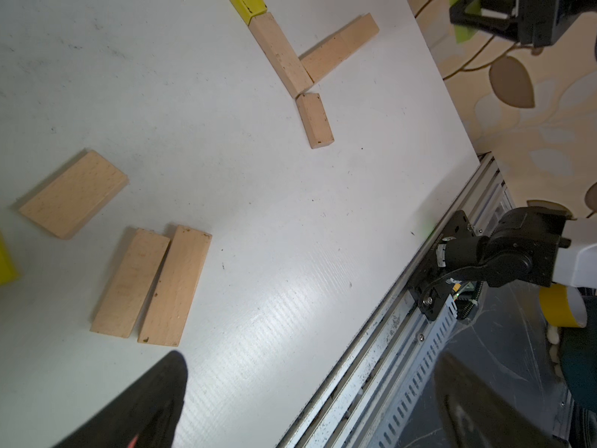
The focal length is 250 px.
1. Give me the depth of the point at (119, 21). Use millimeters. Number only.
227
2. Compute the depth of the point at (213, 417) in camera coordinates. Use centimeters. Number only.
22
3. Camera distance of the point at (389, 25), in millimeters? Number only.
418
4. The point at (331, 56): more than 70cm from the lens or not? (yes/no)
No
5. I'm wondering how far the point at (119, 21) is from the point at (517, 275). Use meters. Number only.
0.47
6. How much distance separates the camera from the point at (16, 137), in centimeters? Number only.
19
